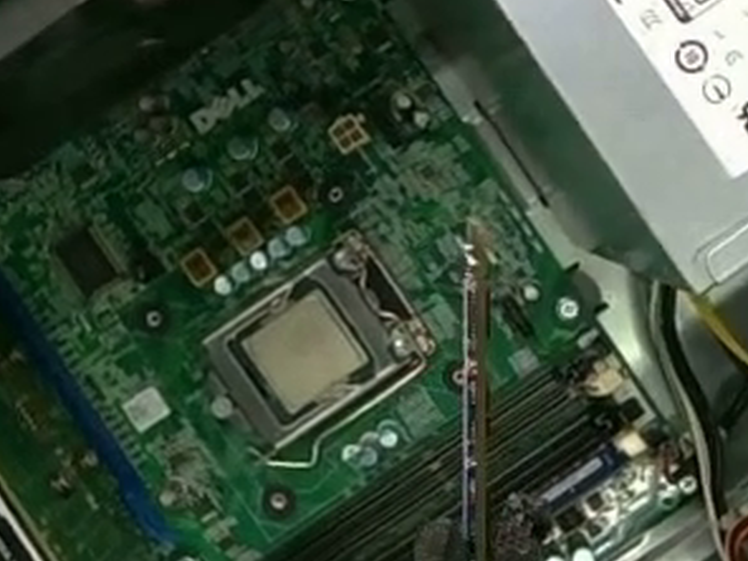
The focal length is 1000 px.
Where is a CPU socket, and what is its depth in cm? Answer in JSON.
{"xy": [329, 337], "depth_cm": 33.6}
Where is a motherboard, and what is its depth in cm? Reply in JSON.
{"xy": [132, 387], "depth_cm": 34.2}
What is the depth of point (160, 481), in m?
0.341
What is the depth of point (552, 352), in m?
0.342
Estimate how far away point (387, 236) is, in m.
0.342
